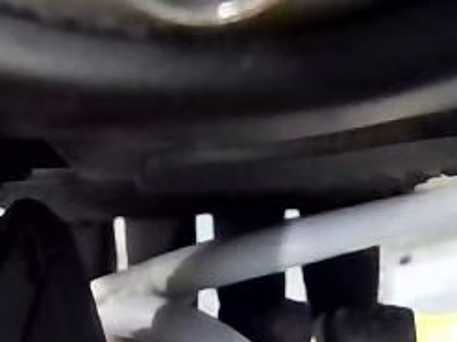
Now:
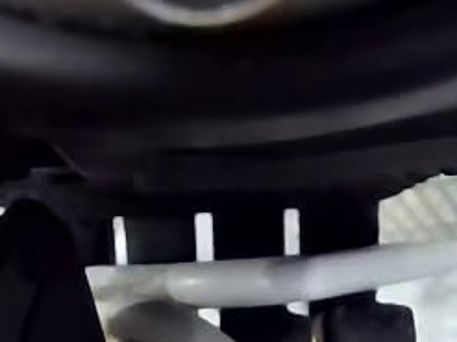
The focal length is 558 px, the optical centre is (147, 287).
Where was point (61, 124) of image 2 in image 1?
on the gripper
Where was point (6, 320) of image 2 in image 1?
on the gripper
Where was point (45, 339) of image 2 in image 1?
on the gripper
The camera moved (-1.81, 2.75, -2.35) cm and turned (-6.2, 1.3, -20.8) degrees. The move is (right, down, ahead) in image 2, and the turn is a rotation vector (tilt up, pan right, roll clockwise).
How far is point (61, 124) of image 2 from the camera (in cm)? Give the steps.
Same point in image 1: it moves with the camera, so can't triangulate
Depth ≈ 5.4 cm
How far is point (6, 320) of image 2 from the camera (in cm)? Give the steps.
Same point in image 1: it moves with the camera, so can't triangulate
Depth ≈ 6.4 cm
